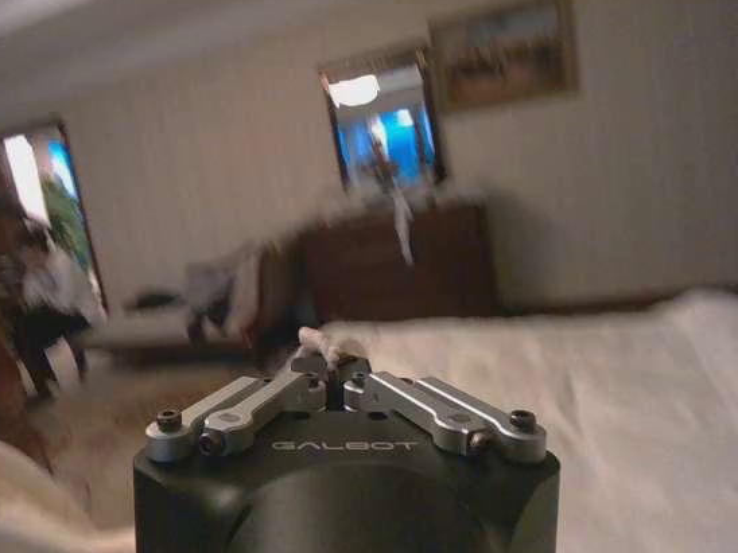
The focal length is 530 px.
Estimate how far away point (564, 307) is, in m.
3.444
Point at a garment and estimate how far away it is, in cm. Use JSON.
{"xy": [59, 287], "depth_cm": 376.6}
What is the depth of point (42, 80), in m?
4.615
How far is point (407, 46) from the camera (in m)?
3.502
